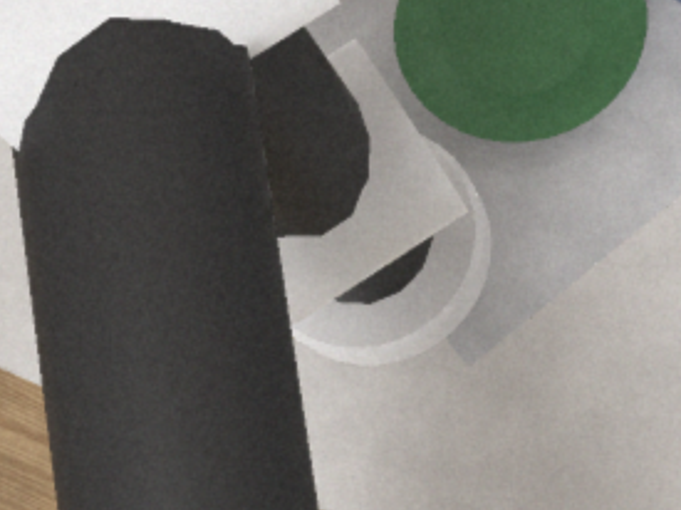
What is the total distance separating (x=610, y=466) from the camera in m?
0.734

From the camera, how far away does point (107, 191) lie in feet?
1.407

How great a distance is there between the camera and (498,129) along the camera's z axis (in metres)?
0.786

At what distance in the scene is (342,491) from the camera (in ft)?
2.527

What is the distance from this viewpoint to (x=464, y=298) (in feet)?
2.460
